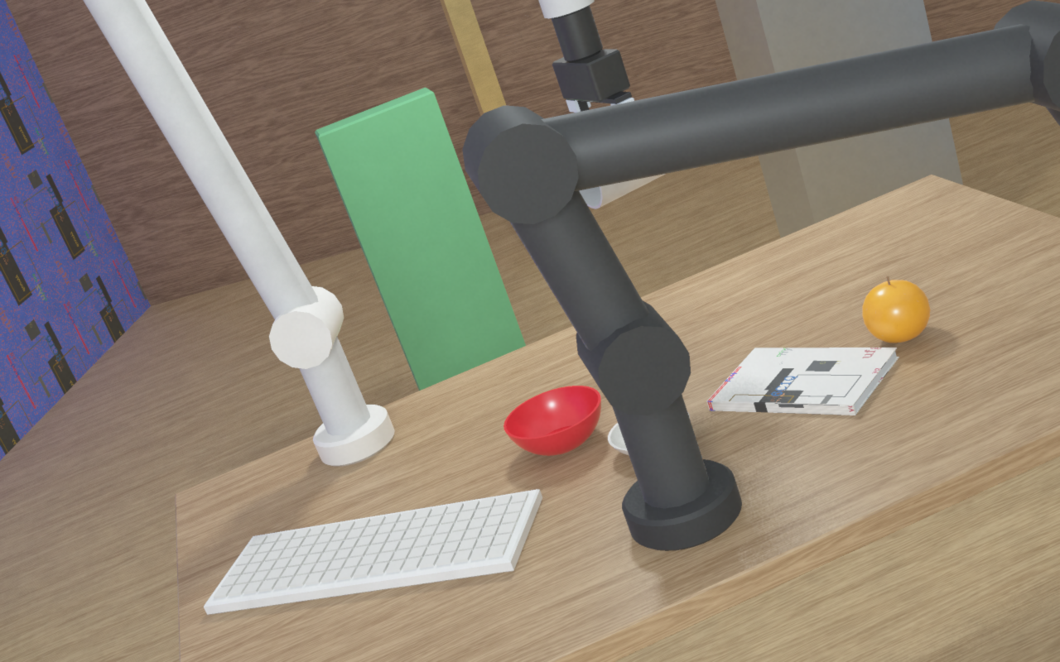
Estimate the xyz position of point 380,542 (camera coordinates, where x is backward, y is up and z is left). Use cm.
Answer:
(-141.4, -22.5, 15.9)

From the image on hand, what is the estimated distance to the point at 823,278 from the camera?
169.9 cm

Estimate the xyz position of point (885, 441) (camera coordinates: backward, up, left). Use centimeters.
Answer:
(-130.0, -10.8, -34.7)

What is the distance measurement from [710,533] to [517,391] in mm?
502

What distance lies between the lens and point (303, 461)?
1.712 meters

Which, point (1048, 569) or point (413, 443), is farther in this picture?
point (1048, 569)

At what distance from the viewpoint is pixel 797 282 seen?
1714 millimetres

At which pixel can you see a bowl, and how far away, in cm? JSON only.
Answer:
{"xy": [555, 419], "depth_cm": 155.4}

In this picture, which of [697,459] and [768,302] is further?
[768,302]

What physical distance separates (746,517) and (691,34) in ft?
10.629

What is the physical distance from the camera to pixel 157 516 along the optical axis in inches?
126.75

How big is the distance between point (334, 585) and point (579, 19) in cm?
65.9

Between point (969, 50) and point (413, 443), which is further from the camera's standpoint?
point (413, 443)

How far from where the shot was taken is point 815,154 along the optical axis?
9.471ft

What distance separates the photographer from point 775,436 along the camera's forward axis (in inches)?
54.26

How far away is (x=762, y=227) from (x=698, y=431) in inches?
90.23

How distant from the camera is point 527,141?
1095 millimetres

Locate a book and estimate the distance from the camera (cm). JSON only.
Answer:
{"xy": [804, 380], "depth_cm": 144.2}

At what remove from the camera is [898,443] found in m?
1.290
